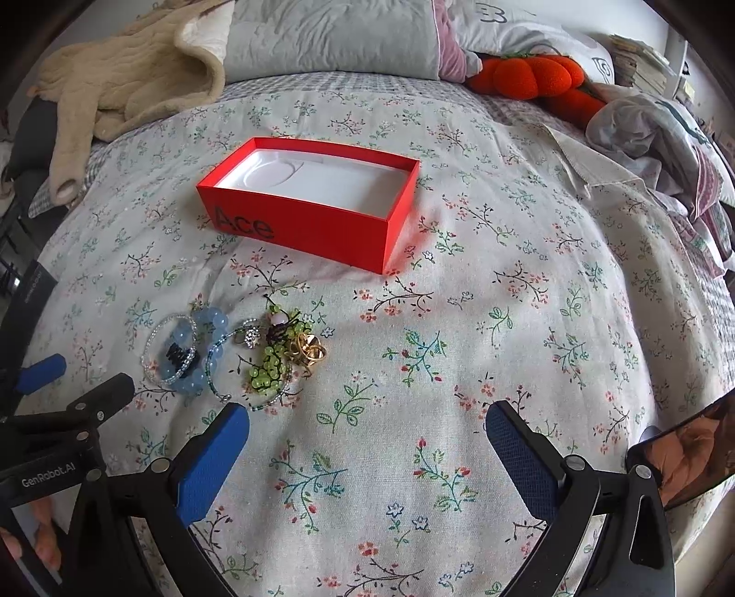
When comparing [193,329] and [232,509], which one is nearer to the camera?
[232,509]

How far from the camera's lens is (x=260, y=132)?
0.36 metres

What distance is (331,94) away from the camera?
0.36 metres

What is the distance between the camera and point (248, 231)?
23.2 centimetres

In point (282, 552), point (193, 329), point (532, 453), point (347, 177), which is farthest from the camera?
point (347, 177)

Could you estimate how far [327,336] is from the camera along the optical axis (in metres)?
0.20

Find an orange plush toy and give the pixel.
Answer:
(537, 77)

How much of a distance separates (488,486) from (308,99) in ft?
1.82

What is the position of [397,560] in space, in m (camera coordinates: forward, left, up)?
(0.122, -0.016, -0.138)

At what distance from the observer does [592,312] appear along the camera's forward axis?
20.6cm

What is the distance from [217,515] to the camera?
0.406ft

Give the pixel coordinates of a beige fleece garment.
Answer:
(128, 77)

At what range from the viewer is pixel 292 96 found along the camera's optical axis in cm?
36.2

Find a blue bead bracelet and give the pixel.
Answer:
[212, 321]

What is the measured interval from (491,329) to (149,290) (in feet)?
1.00

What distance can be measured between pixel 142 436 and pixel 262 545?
0.12m

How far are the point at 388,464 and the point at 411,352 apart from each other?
0.248 ft

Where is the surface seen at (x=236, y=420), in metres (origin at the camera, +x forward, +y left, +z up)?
(0.094, 0.050, -0.036)

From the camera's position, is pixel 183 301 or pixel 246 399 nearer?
pixel 246 399

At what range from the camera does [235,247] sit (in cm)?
23.4
